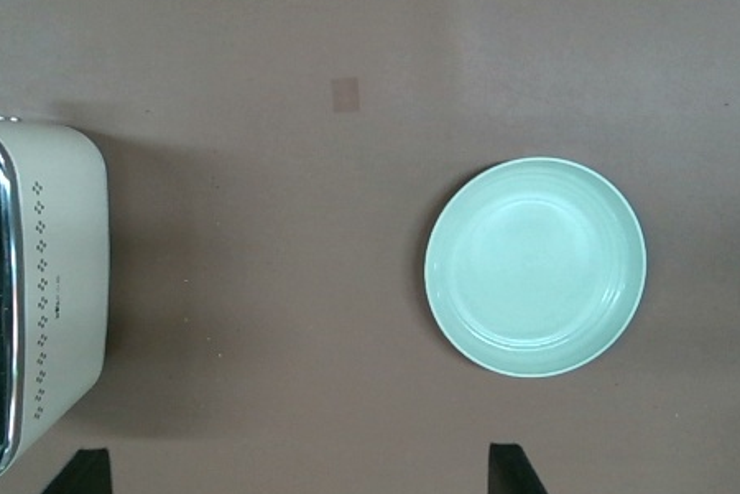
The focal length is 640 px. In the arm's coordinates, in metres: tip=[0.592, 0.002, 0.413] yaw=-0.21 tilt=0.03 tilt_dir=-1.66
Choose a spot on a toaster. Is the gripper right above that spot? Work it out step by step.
Toaster: at (45, 295)
Spot straight below the gripper: (331, 233)
Offset right in the picture ≈ -0.196 m
Offset up in the picture ≈ -0.018 m
Picture right, in the arm's axes = (cos(yaw), sin(yaw)) = (cos(-0.21), sin(-0.21)) = (0.978, -0.208)
Picture up, in the arm's axes = (-sin(yaw), cos(yaw)) = (0.208, 0.978)
Move = offset right × picture right + offset up × picture up = -0.196 × (0.978, -0.208) + (-0.018) × (0.208, 0.978) = (-0.195, 0.023) m
Target = tip + move = (0.592, 0.002) + (-0.195, 0.023) = (0.397, 0.025) m
Length of the move = √((-0.195)² + 0.023²) = 0.196 m
Lined up (within 0.02 m)? 0.196 ≥ 0.02, so no
